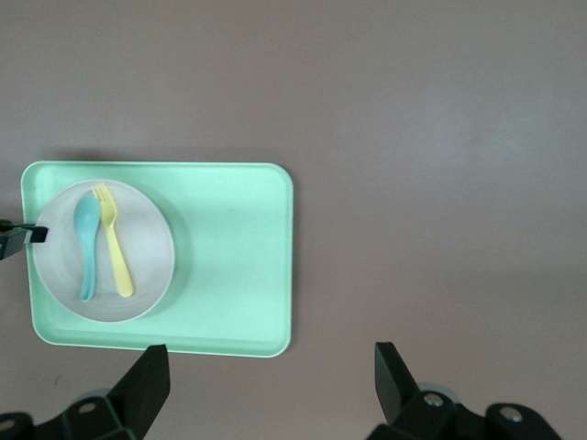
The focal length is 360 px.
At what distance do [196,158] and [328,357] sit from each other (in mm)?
327

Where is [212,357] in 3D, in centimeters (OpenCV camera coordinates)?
(-12.0, 19.6, 51.0)

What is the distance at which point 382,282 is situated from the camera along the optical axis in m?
0.472

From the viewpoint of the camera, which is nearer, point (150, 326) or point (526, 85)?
point (526, 85)

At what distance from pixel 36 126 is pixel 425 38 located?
0.527 m

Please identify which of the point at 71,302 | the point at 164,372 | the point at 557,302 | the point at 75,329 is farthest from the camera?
the point at 75,329

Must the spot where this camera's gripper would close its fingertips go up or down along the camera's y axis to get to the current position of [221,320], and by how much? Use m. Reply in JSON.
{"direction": "down", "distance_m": 0.079}

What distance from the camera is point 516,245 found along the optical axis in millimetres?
450

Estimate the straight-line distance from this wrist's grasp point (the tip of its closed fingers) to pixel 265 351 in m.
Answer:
0.353

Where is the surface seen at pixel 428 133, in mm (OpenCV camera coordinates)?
(166, -110, 441)

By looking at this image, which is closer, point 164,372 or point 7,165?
point 164,372

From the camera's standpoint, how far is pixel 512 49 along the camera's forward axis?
419 millimetres

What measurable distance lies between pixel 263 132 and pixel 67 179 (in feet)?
0.926

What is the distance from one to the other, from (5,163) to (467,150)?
2.057 ft

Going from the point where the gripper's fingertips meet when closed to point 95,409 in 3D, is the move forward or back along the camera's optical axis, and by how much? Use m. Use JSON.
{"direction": "back", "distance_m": 0.060}

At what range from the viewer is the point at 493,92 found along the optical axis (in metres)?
0.428

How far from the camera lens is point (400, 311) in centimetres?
47.5

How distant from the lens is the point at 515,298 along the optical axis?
1.505 feet

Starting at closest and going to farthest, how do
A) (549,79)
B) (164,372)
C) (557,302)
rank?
(164,372) → (549,79) → (557,302)

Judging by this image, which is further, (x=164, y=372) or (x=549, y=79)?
(x=549, y=79)

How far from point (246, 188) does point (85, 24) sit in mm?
301

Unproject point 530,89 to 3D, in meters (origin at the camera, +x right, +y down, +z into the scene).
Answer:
(0.283, -0.159, 0.423)

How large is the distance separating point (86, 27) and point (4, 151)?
0.689 feet

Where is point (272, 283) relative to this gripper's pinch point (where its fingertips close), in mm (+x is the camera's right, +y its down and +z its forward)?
(-20, 25, 318)

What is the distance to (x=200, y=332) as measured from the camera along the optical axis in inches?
19.77

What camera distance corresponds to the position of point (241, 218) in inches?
18.68

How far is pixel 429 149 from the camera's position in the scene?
44.4 cm
